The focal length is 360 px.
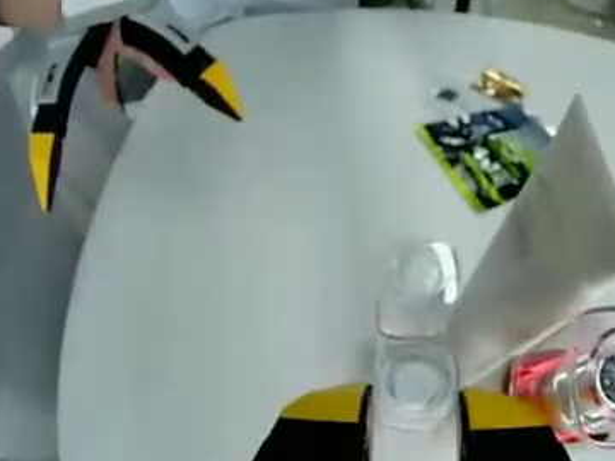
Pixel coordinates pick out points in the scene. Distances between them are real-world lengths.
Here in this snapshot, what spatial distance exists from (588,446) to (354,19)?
0.61m

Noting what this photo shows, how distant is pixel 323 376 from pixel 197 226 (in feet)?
0.53

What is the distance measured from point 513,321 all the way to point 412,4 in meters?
2.39

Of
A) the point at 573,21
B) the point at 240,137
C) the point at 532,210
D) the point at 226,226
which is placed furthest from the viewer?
the point at 573,21

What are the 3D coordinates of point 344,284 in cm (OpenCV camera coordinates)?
(2.6, 3.9, 25.8)

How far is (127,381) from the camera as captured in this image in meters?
0.23

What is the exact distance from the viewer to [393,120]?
0.35 m

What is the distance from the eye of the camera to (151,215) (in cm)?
31.7

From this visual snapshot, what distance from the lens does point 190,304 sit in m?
0.26

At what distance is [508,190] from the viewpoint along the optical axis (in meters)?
0.28

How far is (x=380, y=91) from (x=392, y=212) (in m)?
0.17

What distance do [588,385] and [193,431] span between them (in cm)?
23.1

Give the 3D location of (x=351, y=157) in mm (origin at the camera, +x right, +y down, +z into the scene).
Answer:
(39, -66, 327)

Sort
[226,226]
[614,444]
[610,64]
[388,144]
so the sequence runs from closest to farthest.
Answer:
[614,444]
[226,226]
[388,144]
[610,64]

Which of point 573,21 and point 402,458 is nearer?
point 402,458

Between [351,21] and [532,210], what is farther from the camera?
[351,21]

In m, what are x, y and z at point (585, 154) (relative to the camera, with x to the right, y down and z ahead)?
(0.070, -0.020, 0.072)

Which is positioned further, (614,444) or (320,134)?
(320,134)

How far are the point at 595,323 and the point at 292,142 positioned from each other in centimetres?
31.4

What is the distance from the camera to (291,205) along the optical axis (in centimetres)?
30.3

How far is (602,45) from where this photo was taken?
1.530 ft

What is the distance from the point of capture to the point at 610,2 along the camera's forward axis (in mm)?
1944

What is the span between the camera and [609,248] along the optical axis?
6.0cm
